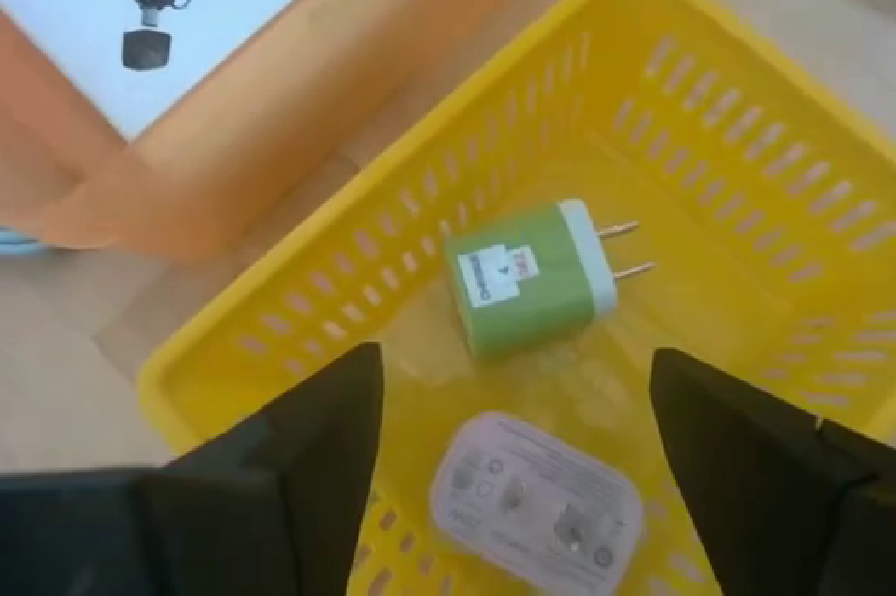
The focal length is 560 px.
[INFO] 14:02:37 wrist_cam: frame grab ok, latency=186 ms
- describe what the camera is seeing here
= A gripper's dark fingers are over a yellow slotted plastic basket holding a green plug adapter and a pale pinkish-white one, with an orange-brown box or tray at upper left.
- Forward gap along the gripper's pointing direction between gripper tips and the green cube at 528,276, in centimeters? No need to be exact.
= 4
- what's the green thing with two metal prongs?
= It's a plug-in charger or power adapter.
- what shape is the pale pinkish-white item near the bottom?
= It's a rectangular block with rounded corners.
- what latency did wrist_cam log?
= 186 ms
